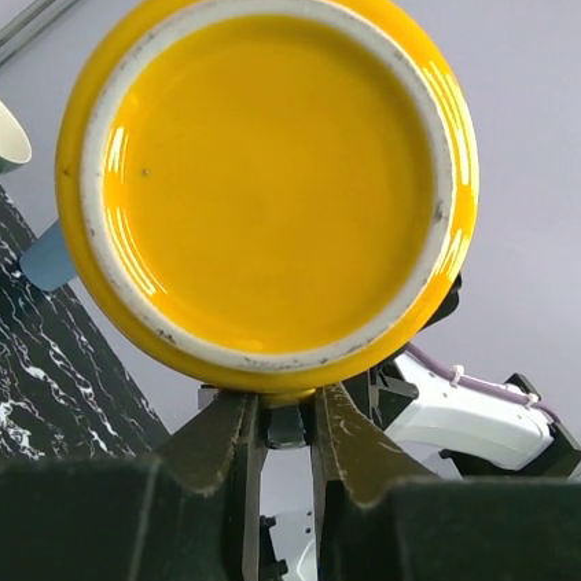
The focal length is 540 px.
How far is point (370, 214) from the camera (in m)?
0.101
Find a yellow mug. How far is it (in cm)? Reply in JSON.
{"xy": [269, 168], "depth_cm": 10.0}
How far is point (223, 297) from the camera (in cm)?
10.4
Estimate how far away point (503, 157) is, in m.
0.753
